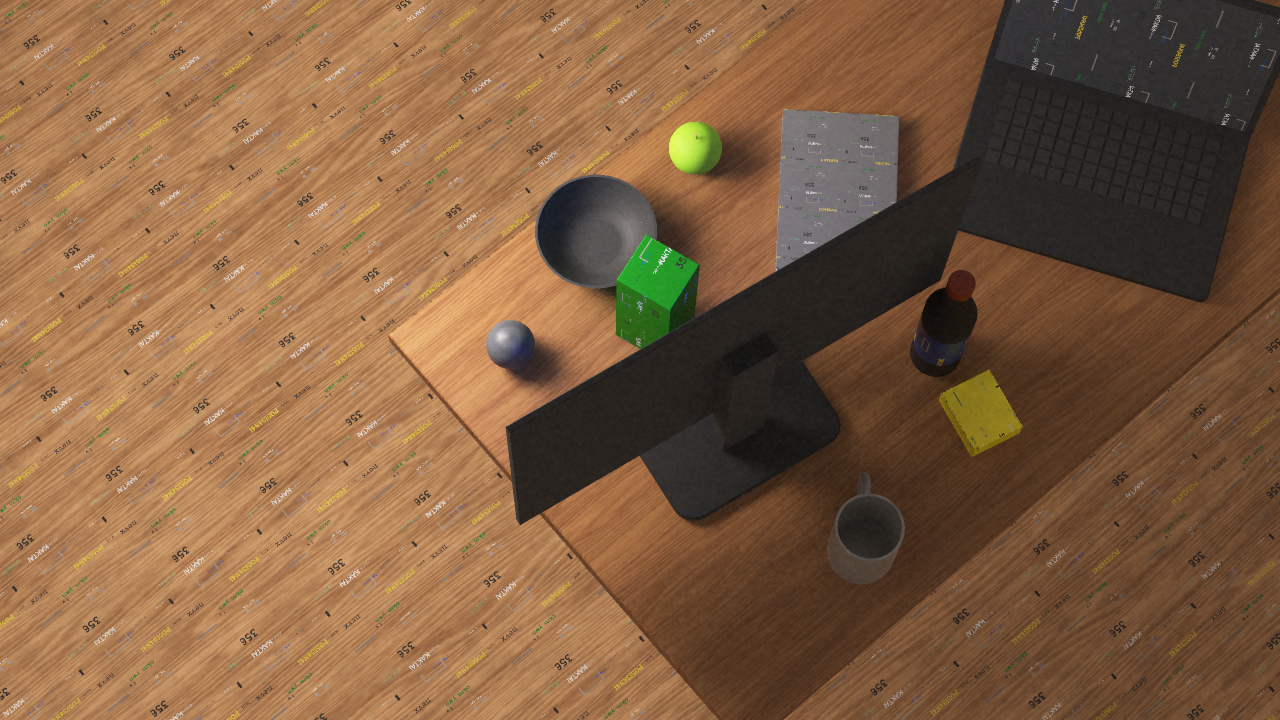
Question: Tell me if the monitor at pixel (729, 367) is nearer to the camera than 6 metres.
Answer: Yes.

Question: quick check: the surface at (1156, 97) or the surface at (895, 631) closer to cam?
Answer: The surface at (1156, 97).

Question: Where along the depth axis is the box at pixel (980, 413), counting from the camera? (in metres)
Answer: 2.95 metres.

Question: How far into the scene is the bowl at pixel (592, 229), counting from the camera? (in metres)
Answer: 3.05 metres.

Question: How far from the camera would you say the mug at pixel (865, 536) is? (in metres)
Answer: 2.93 metres.

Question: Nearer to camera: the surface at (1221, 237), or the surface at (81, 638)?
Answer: The surface at (1221, 237).

